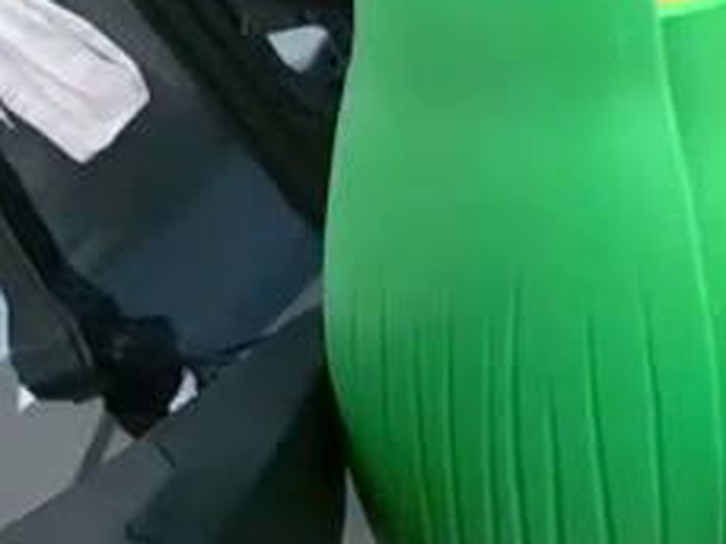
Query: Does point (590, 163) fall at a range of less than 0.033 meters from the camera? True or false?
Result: False
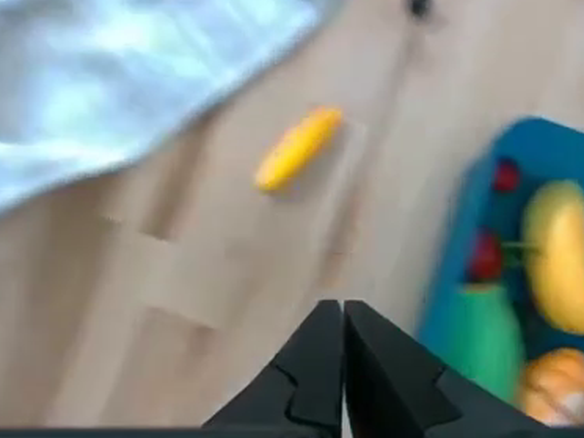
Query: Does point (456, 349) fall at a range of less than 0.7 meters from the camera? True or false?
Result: True
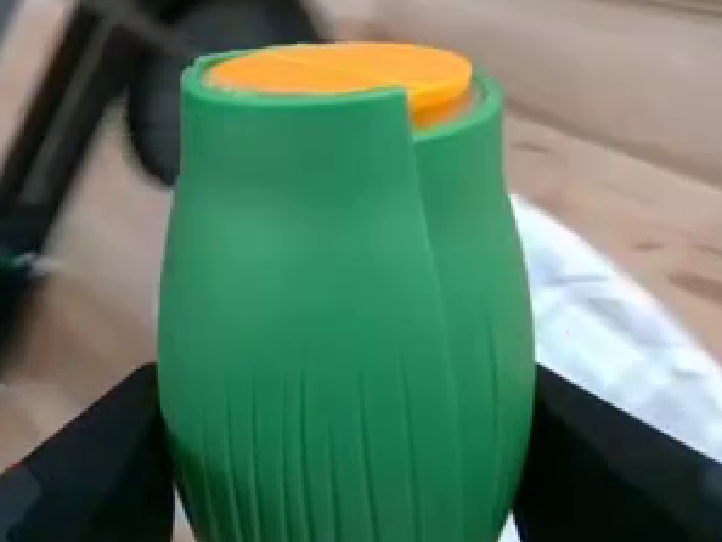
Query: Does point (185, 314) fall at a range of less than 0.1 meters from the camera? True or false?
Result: True
